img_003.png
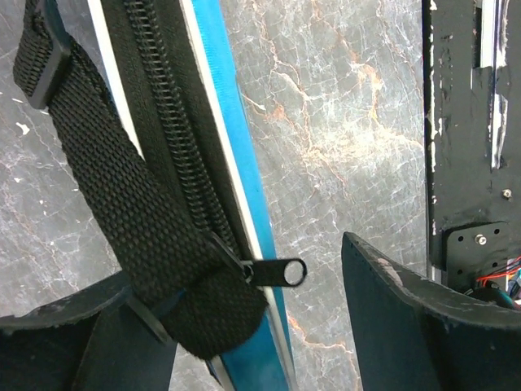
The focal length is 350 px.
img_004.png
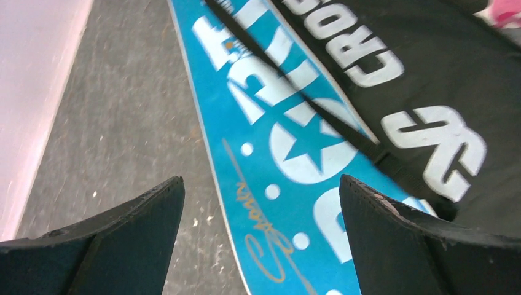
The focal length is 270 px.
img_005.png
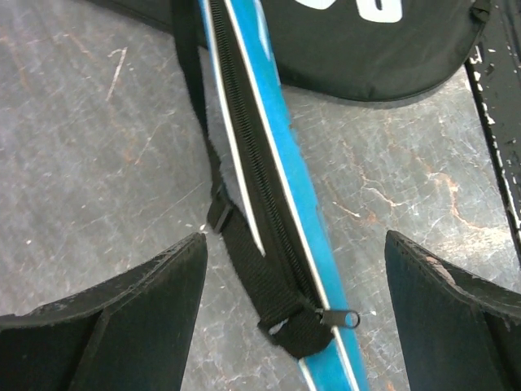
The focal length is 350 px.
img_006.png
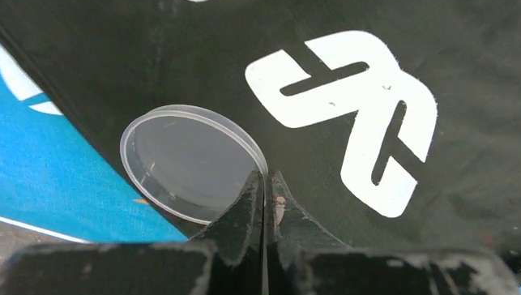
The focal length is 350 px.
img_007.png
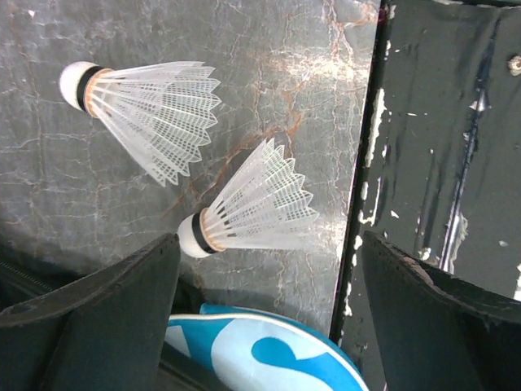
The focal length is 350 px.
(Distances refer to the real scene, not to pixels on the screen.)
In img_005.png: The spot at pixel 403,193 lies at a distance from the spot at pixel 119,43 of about 15.3 inches.
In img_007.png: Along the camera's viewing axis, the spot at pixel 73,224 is 8.9 inches out.
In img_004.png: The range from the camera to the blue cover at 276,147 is 12.6 inches.
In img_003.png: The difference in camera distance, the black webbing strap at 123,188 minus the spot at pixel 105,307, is 1.2 inches.
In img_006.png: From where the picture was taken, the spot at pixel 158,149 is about 6.6 inches away.
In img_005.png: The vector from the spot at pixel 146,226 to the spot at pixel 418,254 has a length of 15.5 inches.
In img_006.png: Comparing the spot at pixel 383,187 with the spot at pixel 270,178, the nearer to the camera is the spot at pixel 270,178.
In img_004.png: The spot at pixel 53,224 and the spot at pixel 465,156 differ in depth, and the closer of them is the spot at pixel 465,156.
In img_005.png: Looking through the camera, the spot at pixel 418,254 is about 4.3 inches away.
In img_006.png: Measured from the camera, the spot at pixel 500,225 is 7.4 inches away.
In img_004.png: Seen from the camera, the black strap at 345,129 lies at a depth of 11.3 inches.
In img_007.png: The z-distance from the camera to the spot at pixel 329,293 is 9.2 inches.
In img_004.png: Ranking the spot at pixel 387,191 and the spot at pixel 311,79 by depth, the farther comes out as the spot at pixel 311,79.
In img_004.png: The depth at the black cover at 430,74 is 11.4 inches.
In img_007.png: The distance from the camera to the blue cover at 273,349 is 8.7 inches.
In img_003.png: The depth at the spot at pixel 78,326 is 2.5 inches.
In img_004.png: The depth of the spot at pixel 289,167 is 12.4 inches.
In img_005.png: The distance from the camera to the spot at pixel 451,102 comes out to 13.8 inches.
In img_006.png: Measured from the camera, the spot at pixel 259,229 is 3.5 inches away.
